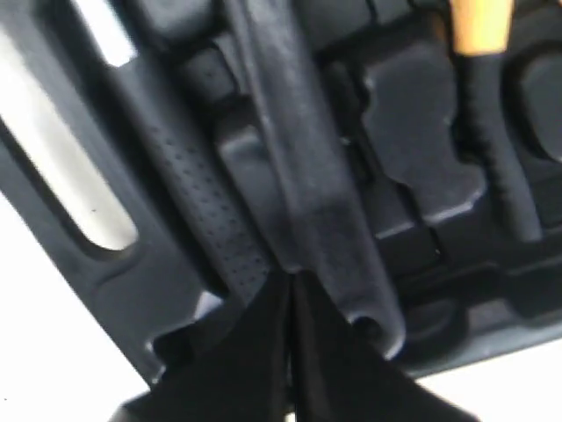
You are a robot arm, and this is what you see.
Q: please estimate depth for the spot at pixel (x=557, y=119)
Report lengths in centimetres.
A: 13.1
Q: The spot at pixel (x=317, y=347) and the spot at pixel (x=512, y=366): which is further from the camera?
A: spot at pixel (x=512, y=366)
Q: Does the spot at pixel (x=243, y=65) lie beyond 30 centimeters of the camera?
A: No
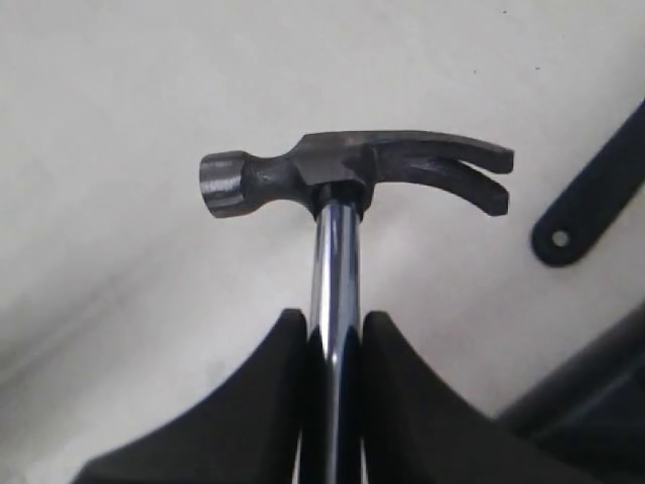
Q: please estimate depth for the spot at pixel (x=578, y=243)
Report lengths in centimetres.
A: 22.1
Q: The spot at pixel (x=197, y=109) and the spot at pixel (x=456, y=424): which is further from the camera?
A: spot at pixel (x=197, y=109)
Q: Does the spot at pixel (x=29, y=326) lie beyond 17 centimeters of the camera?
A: Yes
